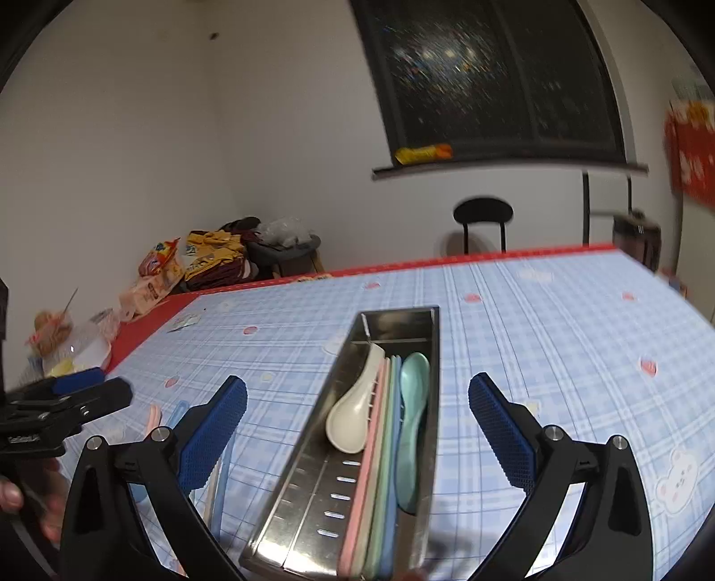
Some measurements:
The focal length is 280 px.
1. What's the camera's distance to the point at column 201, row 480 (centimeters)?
In camera coordinates, the point at column 201, row 480 has a depth of 6 centimeters.
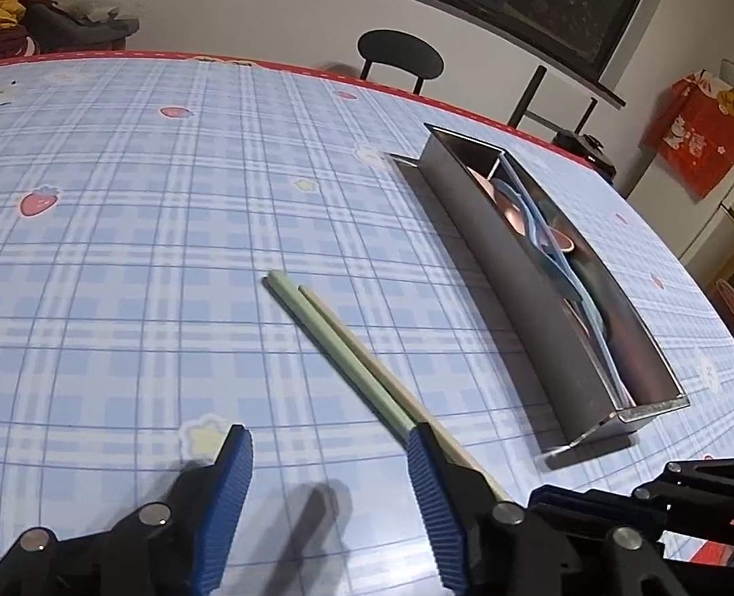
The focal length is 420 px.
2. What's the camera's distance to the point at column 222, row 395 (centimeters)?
In camera coordinates, the point at column 222, row 395 has a depth of 15 centimeters.
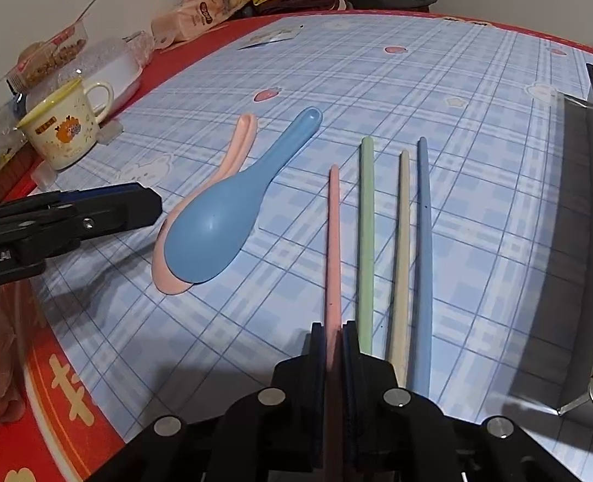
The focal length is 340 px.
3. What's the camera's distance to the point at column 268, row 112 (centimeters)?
In camera coordinates, the point at column 268, row 112 has a depth of 27 centimeters.
